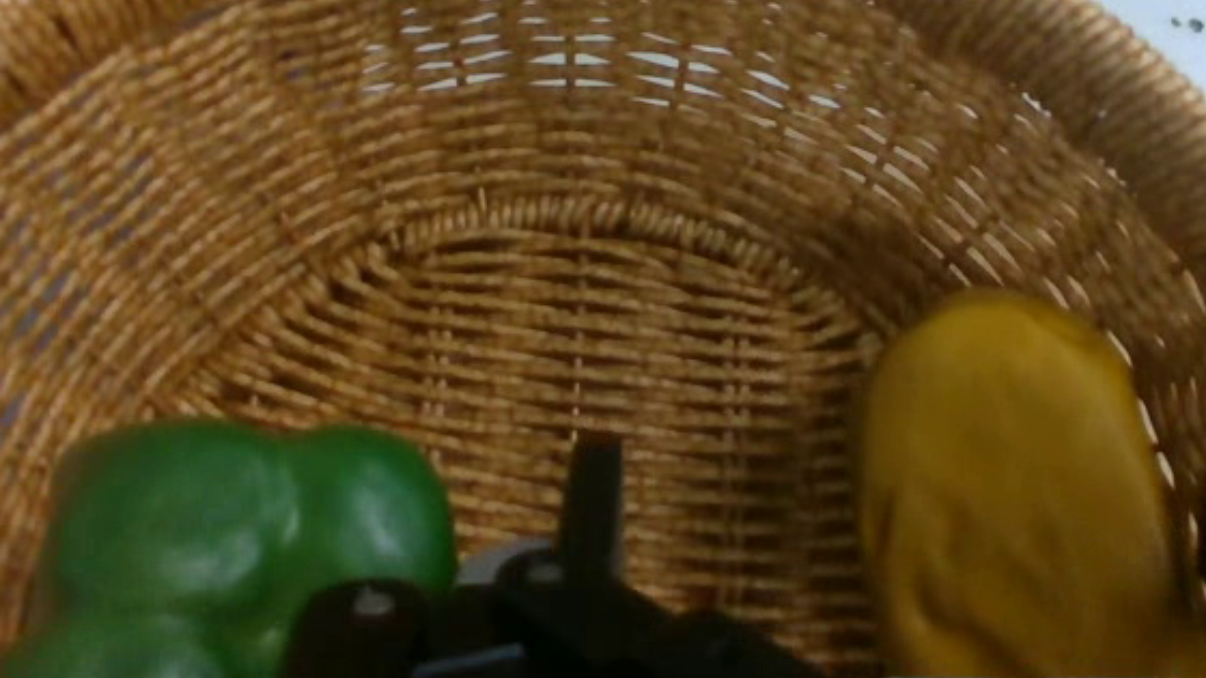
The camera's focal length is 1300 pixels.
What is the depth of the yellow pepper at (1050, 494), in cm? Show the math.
True size: about 4.6 cm
Edge pixels: (861, 501), (1175, 490)
Size in the image = sqrt((1175 - 861)^2 + (501 - 490)^2) = 314 px
Depth = focal length * true size / size in the image = 1300 * 4.6 / 314 = 19.0 cm
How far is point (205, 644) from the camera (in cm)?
16.3
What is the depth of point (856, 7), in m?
0.227
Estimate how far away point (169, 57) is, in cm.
22.8
